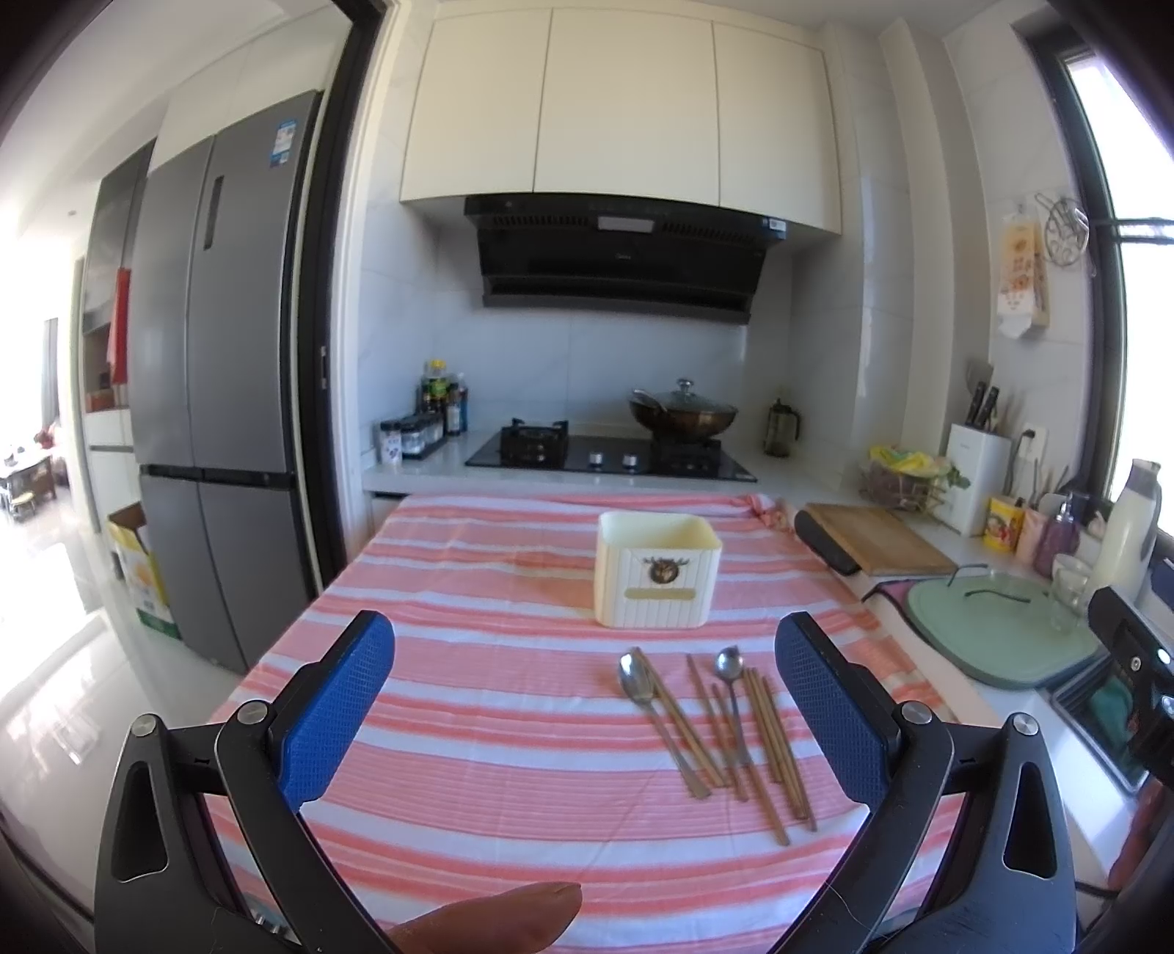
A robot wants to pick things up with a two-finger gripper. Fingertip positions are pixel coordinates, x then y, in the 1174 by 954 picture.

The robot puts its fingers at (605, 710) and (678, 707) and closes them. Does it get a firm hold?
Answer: No

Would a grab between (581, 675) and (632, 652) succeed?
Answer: No

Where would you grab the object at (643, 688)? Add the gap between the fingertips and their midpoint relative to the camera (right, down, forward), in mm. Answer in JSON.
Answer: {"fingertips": [[600, 676], [667, 684]], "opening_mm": 76, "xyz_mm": [58, 221, 480]}

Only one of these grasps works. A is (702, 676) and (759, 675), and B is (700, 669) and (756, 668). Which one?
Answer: B

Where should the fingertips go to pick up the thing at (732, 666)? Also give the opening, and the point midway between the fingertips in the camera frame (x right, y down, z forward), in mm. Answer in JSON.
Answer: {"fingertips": [[707, 661], [750, 671]], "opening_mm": 55, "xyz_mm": [180, 222, 505]}

